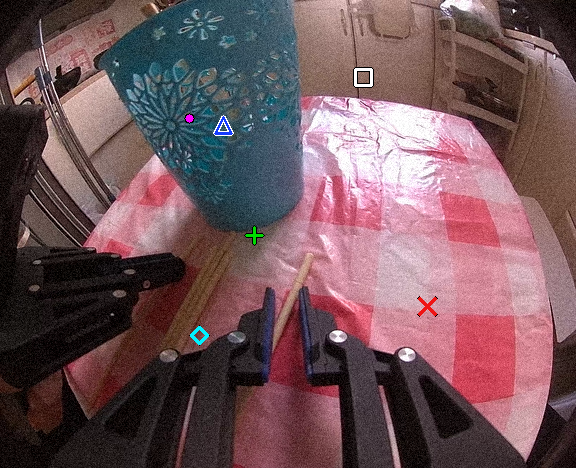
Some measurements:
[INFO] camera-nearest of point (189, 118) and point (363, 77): point (189, 118)
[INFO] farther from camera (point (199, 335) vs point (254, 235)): point (254, 235)
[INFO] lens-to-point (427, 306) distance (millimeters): 109
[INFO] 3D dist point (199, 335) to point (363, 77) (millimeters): 1117
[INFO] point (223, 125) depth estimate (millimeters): 97
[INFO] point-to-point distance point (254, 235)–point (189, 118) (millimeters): 98
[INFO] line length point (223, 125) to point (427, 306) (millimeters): 151
